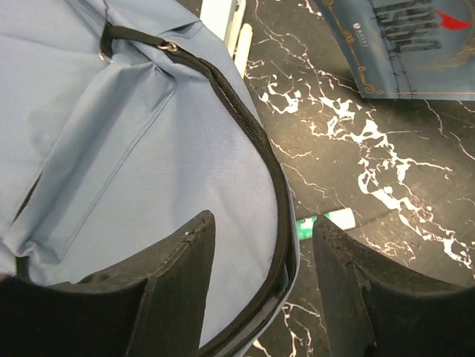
fingertip plane to the dark blue book at column 468, row 50	11.8 centimetres
required lateral move for the dark blue book at column 468, row 50	right
